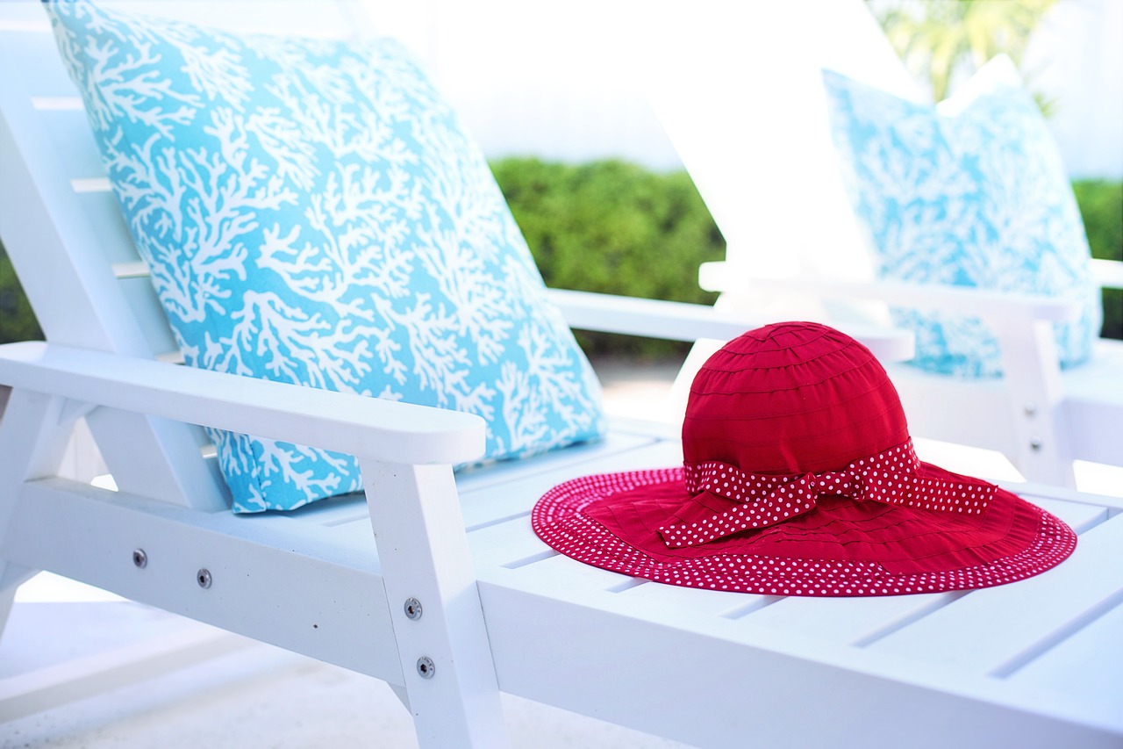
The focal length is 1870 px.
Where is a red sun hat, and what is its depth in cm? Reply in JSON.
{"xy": [801, 489], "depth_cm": 140.0}
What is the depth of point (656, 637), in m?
1.271
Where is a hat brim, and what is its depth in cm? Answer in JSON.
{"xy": [801, 539], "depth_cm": 139.2}
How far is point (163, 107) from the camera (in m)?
1.606
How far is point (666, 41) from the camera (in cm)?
235.7
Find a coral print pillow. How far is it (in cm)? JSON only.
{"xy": [965, 208], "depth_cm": 221.6}
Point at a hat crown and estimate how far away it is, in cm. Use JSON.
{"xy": [790, 404], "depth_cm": 139.7}
